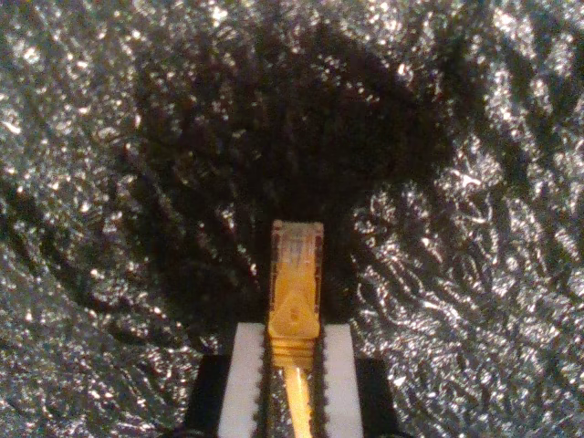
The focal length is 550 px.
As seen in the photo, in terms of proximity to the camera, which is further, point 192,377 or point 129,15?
point 192,377

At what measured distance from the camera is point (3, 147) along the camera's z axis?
114mm

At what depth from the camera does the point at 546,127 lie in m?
0.126

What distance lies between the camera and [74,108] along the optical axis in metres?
0.113

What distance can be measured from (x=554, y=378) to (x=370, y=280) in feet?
0.221

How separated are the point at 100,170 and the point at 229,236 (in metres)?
0.031

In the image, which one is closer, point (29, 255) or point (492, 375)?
point (29, 255)

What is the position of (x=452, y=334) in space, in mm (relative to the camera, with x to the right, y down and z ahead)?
(41, 31, 148)

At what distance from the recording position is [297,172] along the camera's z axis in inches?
4.89

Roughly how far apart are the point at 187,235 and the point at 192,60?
39 millimetres

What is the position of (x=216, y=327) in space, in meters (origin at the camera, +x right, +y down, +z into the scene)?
(-0.020, 0.027, 0.138)

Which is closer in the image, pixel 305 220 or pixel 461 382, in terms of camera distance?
pixel 305 220

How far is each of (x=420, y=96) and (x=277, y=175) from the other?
35 mm

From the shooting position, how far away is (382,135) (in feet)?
0.403

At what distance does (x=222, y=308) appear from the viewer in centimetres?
13.6

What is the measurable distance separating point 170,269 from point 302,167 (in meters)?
0.039

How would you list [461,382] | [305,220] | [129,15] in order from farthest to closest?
[461,382], [305,220], [129,15]

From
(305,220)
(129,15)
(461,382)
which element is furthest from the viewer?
(461,382)

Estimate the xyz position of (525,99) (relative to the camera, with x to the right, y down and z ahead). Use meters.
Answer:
(0.049, -0.026, 0.122)

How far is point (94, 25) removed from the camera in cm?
10.7

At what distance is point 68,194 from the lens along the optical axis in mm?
119

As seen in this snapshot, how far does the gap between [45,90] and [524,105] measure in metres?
0.100

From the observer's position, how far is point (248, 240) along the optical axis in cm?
12.9
